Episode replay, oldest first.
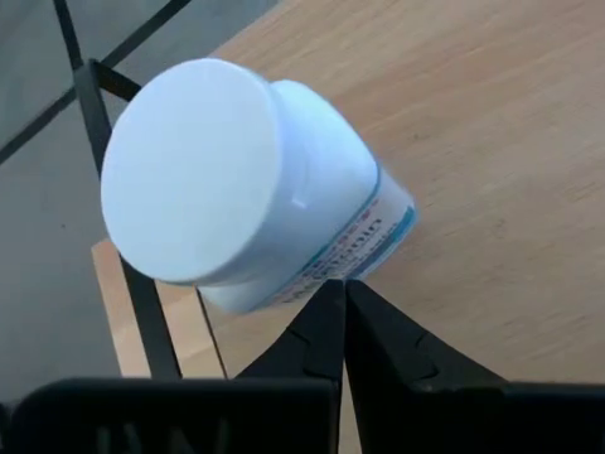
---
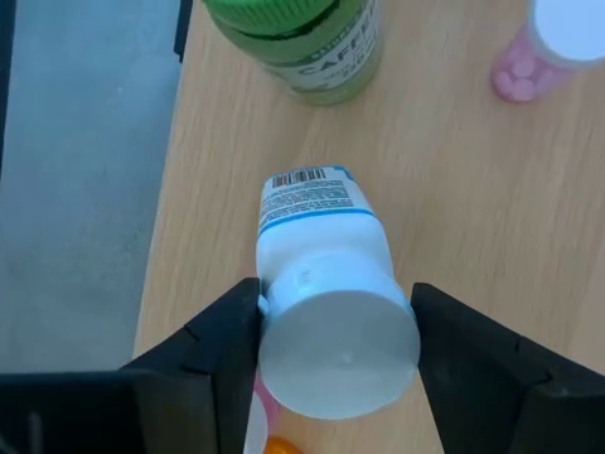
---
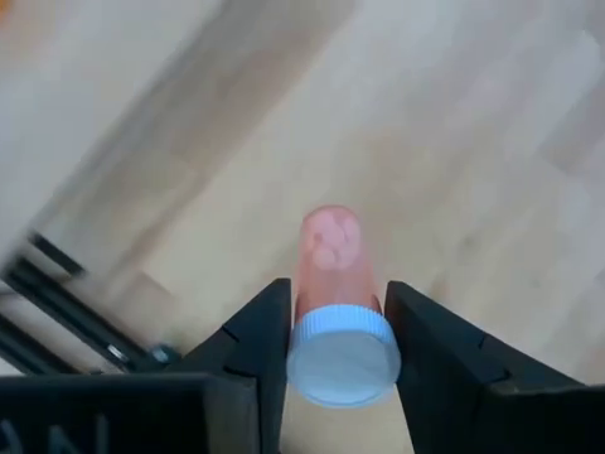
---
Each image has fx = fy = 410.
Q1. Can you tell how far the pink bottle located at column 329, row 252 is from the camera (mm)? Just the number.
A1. 121

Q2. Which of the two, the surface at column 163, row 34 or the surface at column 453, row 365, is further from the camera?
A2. surface at column 163, row 34

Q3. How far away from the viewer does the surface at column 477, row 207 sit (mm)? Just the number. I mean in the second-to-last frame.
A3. 174

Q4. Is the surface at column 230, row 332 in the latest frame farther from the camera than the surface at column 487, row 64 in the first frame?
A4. No.

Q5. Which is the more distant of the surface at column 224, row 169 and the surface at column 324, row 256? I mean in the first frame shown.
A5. surface at column 324, row 256

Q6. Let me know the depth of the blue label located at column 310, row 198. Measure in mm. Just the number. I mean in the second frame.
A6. 127

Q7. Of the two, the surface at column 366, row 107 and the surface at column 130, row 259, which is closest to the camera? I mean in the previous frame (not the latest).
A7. surface at column 366, row 107

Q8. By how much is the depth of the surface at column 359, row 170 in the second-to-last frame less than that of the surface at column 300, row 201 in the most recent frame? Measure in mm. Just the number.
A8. 219

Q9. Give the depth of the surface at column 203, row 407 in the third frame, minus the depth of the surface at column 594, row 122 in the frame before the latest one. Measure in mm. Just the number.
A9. -125

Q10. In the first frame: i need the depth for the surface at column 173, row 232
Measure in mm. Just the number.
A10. 75

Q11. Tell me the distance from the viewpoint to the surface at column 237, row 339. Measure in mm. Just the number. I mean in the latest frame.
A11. 71

